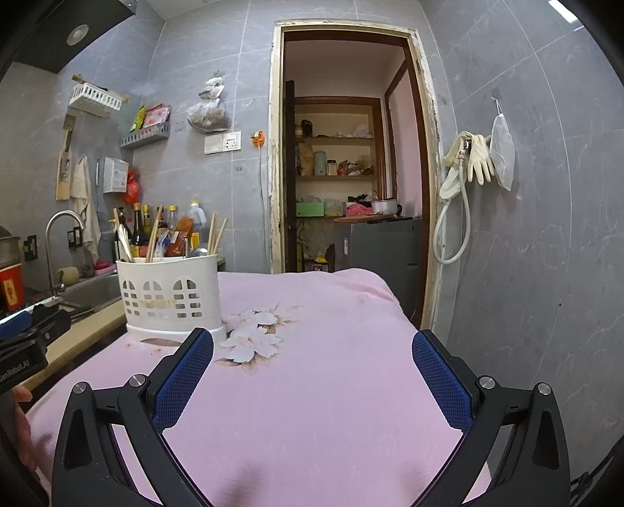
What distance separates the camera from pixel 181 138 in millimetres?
897

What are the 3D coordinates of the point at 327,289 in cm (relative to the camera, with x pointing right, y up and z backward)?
(4.1, -6.7, -54.7)

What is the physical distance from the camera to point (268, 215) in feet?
3.185

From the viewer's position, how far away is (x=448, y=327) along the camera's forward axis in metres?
1.017

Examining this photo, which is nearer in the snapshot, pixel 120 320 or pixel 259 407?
pixel 259 407

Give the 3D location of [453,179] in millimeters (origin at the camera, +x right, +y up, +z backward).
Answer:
(574, 323, -791)

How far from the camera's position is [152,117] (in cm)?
80.1

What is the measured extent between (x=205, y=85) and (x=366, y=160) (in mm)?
1728

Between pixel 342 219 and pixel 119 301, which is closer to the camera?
pixel 119 301

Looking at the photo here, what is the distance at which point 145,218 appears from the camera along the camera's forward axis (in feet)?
2.837

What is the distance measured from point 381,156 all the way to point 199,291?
2.166 m

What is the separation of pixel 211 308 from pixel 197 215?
702 millimetres

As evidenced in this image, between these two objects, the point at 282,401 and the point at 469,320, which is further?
the point at 469,320

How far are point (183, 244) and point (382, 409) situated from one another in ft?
2.956

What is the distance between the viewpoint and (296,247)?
1.944 metres

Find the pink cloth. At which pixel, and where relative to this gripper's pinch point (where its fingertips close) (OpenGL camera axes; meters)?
[312,390], offset (0.002, -0.102, -0.100)

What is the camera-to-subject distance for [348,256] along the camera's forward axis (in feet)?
4.667

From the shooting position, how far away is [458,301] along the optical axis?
0.956m
